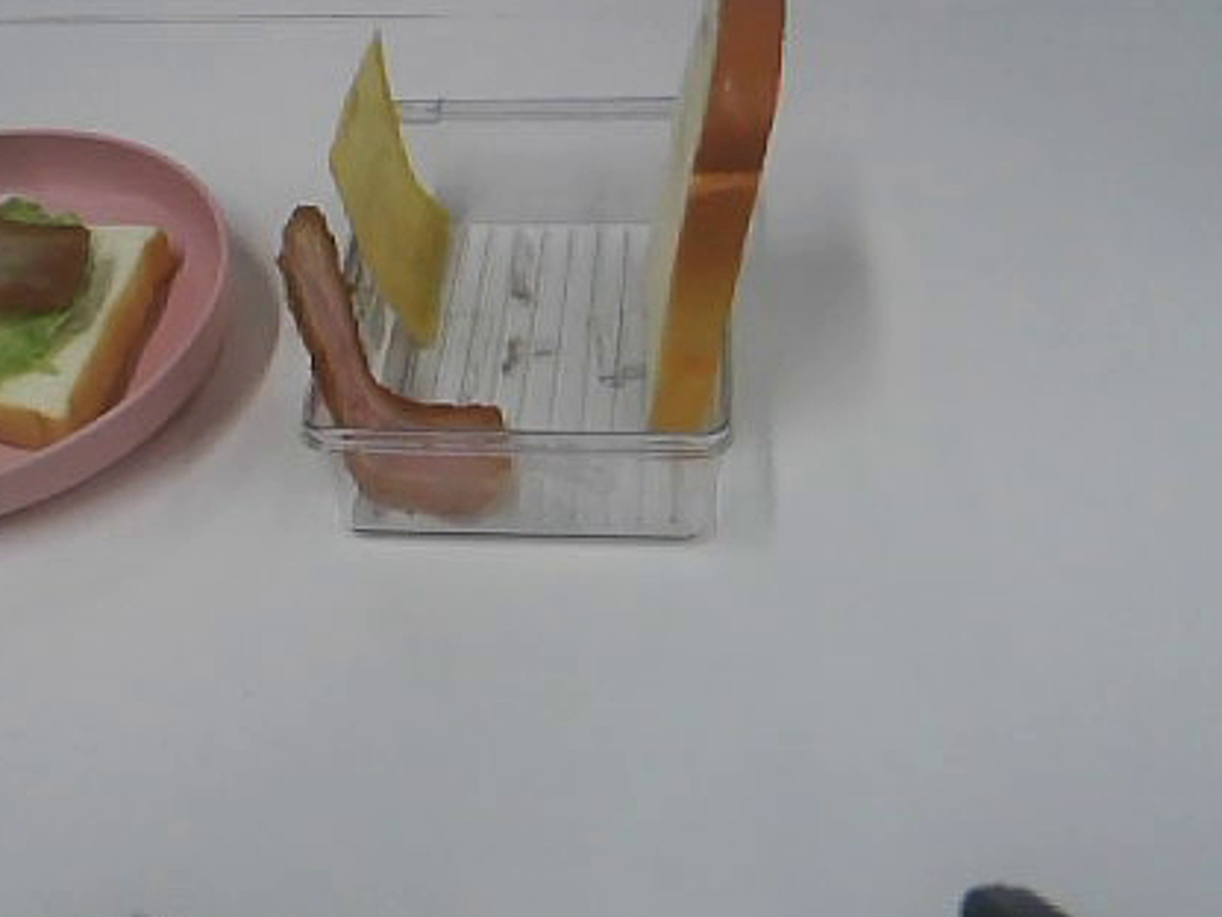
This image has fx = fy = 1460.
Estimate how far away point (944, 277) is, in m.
0.551
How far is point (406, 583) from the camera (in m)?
0.468
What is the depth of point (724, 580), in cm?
46.2
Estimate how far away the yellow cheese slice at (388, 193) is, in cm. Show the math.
True size: about 9.0 cm
Edge pixels: (349, 91), (440, 327)
Size in the image = sqrt((440 - 349)^2 + (327 - 91)^2) = 253 px
Depth = focal length * true size / size in the image = 1460 * 9.0 / 253 = 51.9 cm
